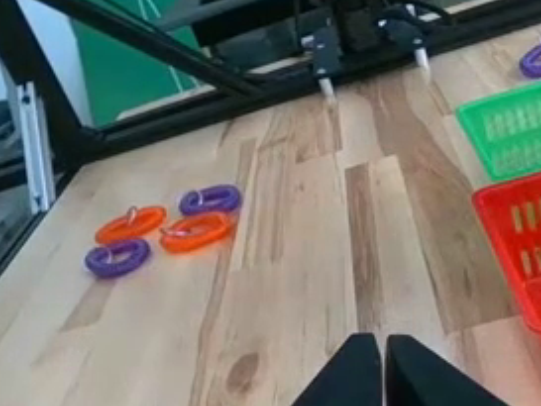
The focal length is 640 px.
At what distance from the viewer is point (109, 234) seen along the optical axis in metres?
0.569

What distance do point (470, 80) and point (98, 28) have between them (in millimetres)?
404

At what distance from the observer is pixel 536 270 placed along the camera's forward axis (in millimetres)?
329

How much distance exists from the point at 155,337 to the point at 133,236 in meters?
0.164

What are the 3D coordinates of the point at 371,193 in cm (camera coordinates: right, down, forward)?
(7.7, -0.7, 48.4)

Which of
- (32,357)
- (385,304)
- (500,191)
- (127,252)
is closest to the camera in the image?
(500,191)

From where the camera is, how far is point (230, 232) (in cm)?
50.4

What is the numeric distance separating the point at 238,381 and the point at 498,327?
0.461ft

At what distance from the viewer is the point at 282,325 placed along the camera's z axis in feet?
1.240

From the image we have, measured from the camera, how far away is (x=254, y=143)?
658 millimetres

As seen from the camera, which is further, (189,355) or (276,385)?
(189,355)

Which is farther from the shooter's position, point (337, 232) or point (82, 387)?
point (337, 232)

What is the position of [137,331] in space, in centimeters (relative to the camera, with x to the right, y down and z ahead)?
(-8.7, 8.6, 42.6)

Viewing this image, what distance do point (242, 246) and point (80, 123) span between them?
390 millimetres

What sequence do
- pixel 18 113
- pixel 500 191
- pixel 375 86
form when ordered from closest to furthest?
pixel 500 191 → pixel 375 86 → pixel 18 113

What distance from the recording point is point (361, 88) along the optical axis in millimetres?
694

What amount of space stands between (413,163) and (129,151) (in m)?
0.393

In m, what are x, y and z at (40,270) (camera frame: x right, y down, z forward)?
(-0.197, 0.059, 0.567)

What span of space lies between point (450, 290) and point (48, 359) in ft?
0.881

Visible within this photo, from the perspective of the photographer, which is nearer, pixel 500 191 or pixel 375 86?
pixel 500 191

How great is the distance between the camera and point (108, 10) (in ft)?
2.402

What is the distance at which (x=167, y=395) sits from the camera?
0.358 meters

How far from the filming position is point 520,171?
400 millimetres
